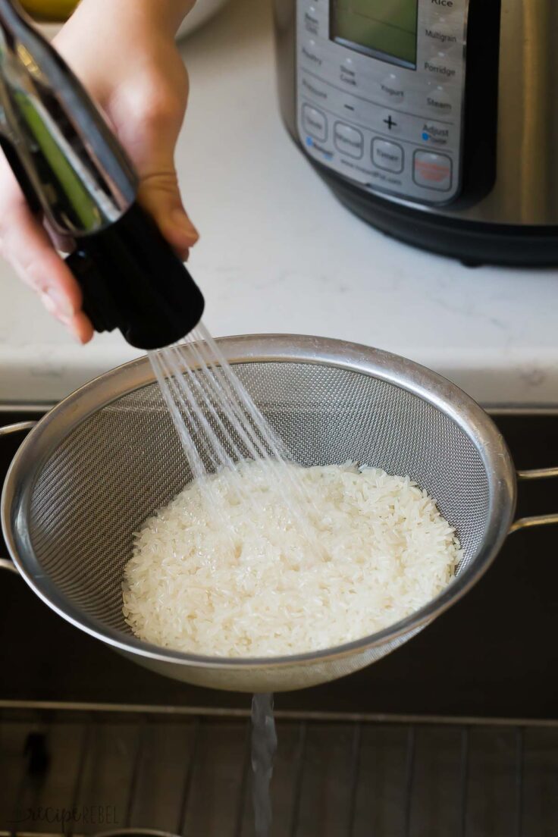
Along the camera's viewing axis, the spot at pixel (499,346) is 85.2 centimetres out.
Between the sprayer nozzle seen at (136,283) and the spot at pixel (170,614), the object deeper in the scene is the spot at pixel (170,614).
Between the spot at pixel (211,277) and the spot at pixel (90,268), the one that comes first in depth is the spot at pixel (90,268).
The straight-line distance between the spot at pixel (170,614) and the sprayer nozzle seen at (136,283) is 22.0 centimetres.
